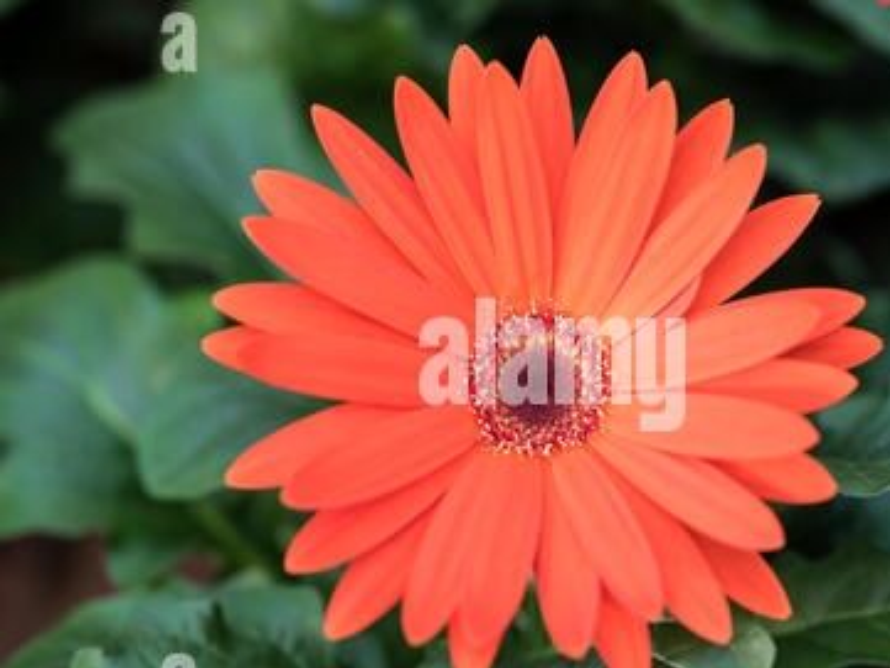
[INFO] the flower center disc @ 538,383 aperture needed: 21 millimetres
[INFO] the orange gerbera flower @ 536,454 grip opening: 91 millimetres
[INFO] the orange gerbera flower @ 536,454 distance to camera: 245 millimetres
